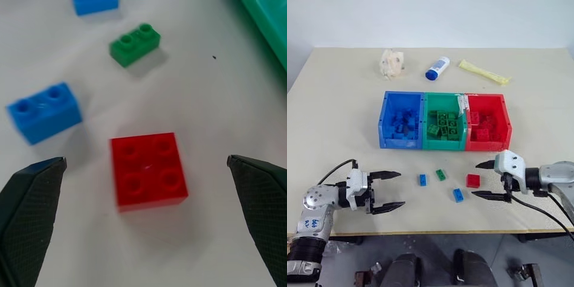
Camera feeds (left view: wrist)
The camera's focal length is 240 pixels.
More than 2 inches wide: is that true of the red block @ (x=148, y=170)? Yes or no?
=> no
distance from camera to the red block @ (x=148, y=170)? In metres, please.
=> 0.112
